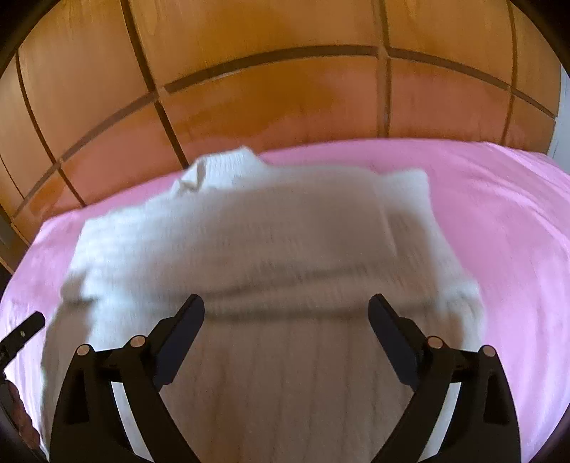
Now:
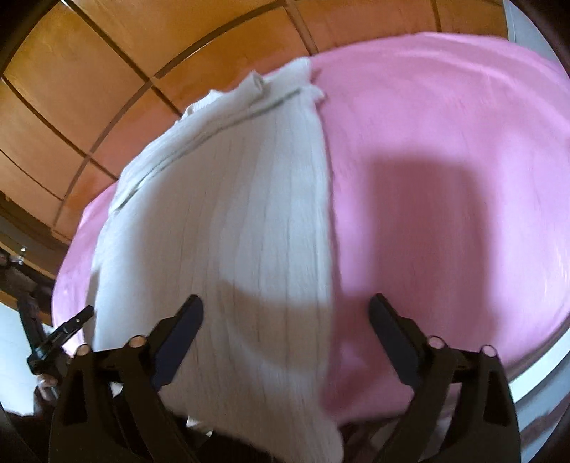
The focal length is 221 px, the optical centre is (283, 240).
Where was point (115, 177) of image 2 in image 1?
[82, 202]
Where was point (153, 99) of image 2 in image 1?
[151, 116]
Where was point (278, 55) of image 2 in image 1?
[336, 117]
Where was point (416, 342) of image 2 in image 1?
on the gripper
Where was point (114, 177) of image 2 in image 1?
[82, 203]
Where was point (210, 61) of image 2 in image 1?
[246, 91]
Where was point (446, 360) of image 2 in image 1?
on the gripper
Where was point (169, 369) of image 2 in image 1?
on the gripper
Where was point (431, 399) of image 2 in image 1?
on the gripper
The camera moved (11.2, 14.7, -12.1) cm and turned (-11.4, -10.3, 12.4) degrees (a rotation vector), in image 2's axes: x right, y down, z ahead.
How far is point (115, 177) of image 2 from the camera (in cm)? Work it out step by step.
Same point in image 1: (82, 202)
Lens distortion: too large to triangulate
Estimated depth ≈ 62.6 cm
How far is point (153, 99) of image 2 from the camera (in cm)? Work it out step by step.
Same point in image 1: (151, 116)
Lens distortion: too large to triangulate
Estimated depth ≈ 44.2 cm
